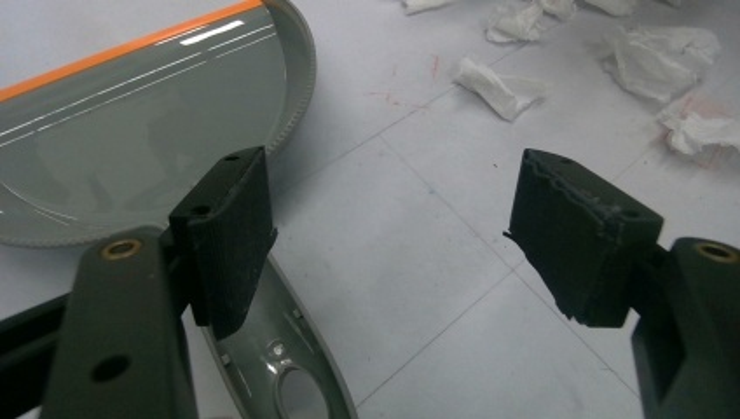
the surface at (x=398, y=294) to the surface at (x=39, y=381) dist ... 4.6 inches.
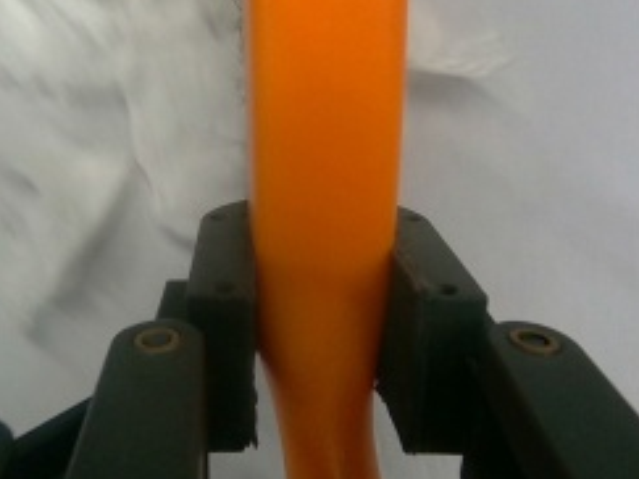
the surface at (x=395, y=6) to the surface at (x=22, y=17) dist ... 5.6 inches.
